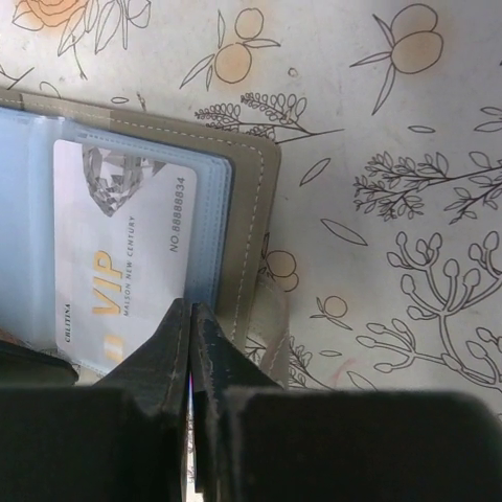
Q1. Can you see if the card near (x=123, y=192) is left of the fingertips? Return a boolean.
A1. true

